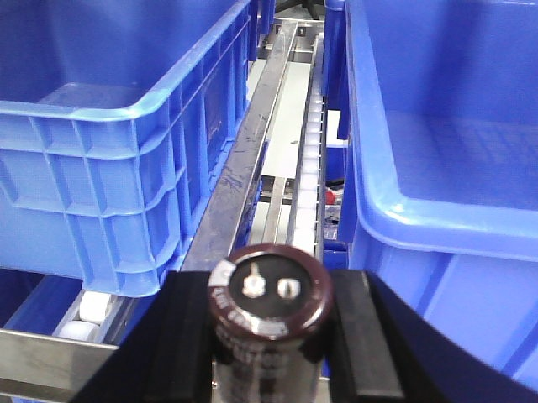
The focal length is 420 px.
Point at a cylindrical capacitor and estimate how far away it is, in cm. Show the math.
Location: (270, 291)
Endpoints: (214, 323), (325, 323)
Apparent span = 325 - 214 = 111 px
Physical span ≈ 2.3 cm
Depth = focal length * physical span / apparent span = 420 * 2.3 / 111 = 8.7 cm
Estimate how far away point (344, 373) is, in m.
0.082
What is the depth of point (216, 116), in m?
0.457
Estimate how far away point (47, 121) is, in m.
0.249
